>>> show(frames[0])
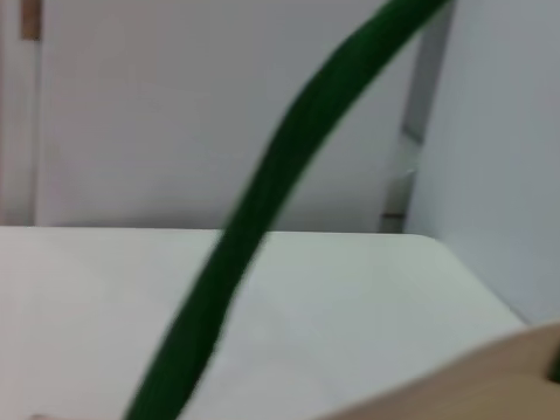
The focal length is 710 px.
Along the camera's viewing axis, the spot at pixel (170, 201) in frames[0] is eighty centimetres out.
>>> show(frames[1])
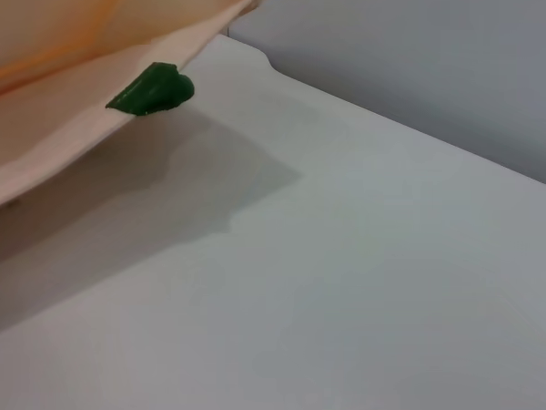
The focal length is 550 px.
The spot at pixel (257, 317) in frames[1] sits thirty centimetres from the camera.
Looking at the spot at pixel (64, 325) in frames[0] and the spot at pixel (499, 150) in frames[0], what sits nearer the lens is the spot at pixel (64, 325) in frames[0].
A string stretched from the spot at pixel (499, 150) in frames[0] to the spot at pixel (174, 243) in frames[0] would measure thirty-three centimetres.
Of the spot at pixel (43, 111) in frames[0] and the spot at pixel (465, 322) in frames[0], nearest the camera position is the spot at pixel (465, 322) in frames[0].
